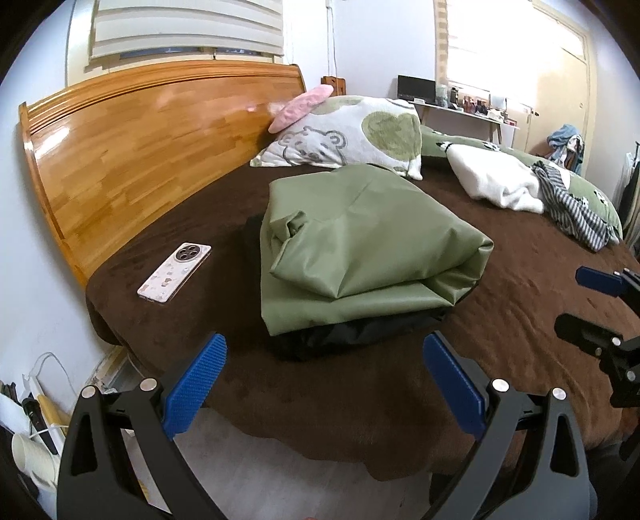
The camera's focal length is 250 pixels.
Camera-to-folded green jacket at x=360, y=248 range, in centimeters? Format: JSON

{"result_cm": 27.6}

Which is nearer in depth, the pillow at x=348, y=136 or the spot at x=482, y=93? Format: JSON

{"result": "pillow at x=348, y=136"}

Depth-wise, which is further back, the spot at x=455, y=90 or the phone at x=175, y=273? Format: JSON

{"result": "spot at x=455, y=90"}

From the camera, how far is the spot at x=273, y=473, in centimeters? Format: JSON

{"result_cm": 46.9}

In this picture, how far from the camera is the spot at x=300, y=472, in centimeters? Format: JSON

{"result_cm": 47.3}

